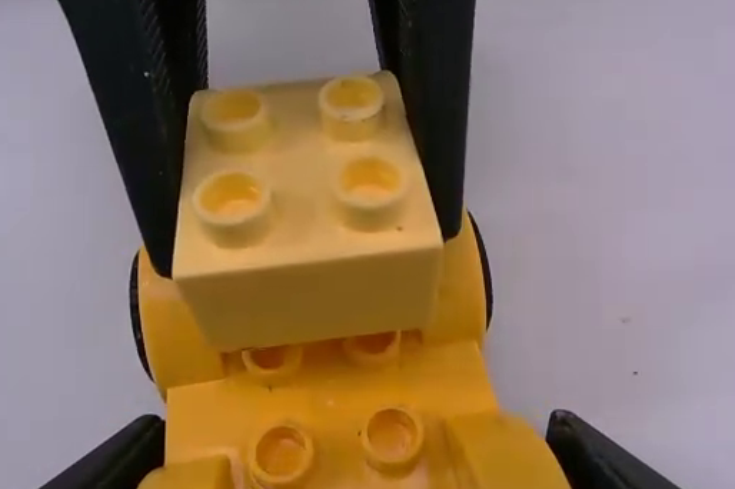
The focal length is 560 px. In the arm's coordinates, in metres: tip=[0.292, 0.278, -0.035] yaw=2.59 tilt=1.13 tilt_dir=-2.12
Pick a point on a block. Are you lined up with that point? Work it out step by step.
Block: at (306, 202)
Spot straight below the gripper: (356, 446)
Error right in the picture ≈ -0.006 m
Error up in the picture ≈ 0.017 m
Picture right, in the arm's axes = (cos(yaw), sin(yaw)) = (cos(2.59), sin(2.59)) = (-0.852, 0.524)
Picture up, in the arm's axes = (-sin(yaw), cos(yaw)) = (-0.524, -0.852)
Move = error right × picture right + error up × picture up = -0.006 × (-0.852, 0.524) + 0.017 × (-0.524, -0.852) = (-0.004, -0.018) m
Goal = tip + move = (0.292, 0.278) + (-0.004, -0.018) = (0.288, 0.260) m
Distance to move = √((-0.004)² + (-0.018)²) = 0.018 m
Lined up (within 0.02 m)? 0.018 < 0.02, so yes
